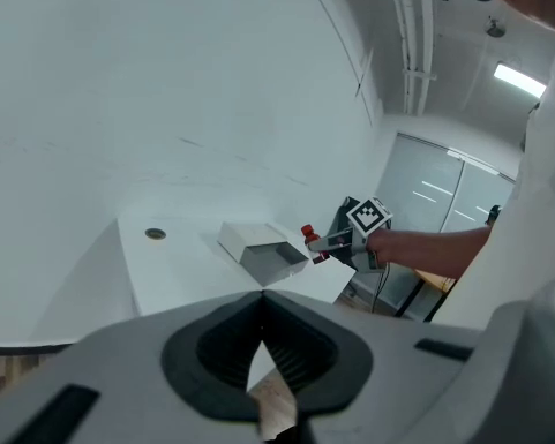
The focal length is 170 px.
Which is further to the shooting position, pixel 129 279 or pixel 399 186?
pixel 399 186

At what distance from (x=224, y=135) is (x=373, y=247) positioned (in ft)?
1.932

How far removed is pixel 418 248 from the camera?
285mm

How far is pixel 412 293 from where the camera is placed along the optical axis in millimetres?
1806

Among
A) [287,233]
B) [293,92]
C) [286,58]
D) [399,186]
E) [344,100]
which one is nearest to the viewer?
[286,58]

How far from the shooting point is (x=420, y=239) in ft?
0.935

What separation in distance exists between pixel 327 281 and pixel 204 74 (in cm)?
82.1

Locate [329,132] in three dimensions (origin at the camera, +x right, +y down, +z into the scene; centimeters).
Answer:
(38.0, -63.2, 112.9)

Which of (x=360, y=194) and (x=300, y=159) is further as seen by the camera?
(x=360, y=194)

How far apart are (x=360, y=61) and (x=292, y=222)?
144.2 cm

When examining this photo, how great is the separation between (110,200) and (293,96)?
0.871 meters

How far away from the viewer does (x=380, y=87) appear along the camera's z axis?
156.3cm

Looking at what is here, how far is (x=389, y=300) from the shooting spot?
2236 mm

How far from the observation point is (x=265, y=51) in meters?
0.499

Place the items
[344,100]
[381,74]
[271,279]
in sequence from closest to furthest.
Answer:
[271,279], [344,100], [381,74]

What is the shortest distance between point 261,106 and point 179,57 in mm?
371

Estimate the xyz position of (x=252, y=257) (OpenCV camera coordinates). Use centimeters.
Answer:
(-7.2, 10.4, 49.2)

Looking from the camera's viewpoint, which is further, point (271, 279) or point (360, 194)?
point (360, 194)

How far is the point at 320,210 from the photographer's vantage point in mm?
1645

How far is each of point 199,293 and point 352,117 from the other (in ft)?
5.430

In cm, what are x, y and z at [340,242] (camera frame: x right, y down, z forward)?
(14.2, 4.7, 38.2)

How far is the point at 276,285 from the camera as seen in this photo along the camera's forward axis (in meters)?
0.489

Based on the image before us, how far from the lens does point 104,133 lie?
283 millimetres
